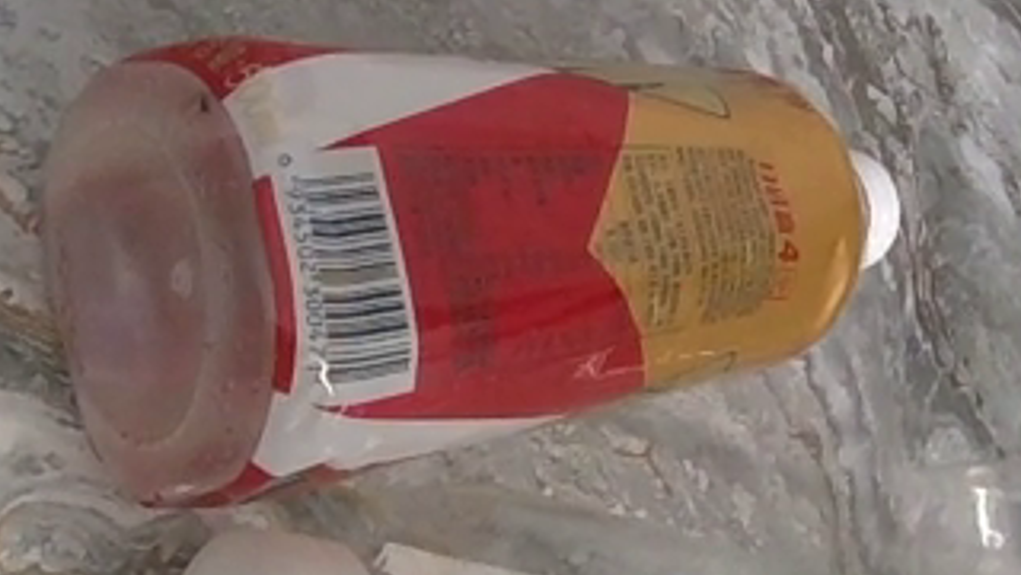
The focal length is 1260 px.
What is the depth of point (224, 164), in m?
0.157
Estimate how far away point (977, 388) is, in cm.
39.7
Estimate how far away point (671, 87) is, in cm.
21.9
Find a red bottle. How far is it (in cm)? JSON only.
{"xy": [457, 263], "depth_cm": 17.4}
